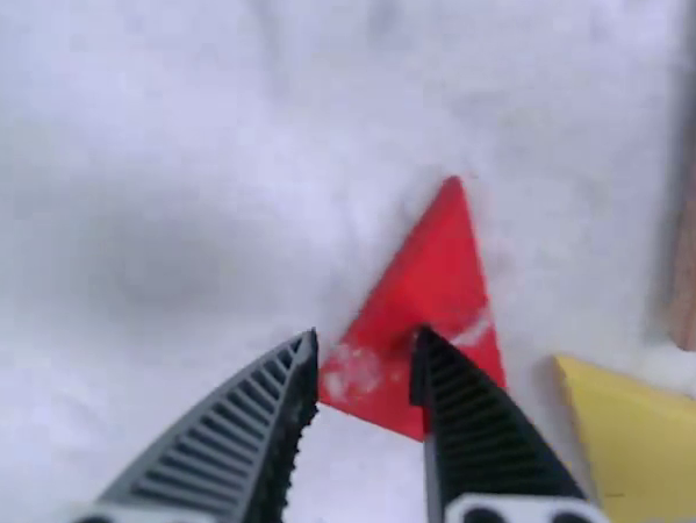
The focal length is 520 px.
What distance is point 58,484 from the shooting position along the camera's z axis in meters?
0.17

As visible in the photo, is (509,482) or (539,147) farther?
(539,147)

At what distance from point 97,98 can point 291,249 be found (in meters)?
0.05

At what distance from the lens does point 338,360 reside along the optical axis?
0.440 ft

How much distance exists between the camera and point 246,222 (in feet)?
0.39

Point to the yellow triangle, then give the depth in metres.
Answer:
(640, 431), 0.143 metres

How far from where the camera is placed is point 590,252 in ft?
0.41

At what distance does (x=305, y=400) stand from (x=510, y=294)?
5.6cm

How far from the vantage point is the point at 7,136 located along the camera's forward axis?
0.11 metres

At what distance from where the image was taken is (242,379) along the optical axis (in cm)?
10.6

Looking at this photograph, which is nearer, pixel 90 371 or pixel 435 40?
pixel 435 40

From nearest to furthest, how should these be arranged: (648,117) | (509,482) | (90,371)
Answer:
(509,482)
(648,117)
(90,371)

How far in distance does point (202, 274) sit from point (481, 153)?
0.07 metres

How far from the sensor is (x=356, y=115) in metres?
0.11

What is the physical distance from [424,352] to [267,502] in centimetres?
4.7

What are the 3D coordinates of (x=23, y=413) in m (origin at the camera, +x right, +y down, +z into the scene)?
(-0.092, 0.043, 0.150)

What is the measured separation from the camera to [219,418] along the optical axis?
0.10 metres

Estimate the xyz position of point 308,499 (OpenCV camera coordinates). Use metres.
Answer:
(-0.013, 0.076, 0.170)
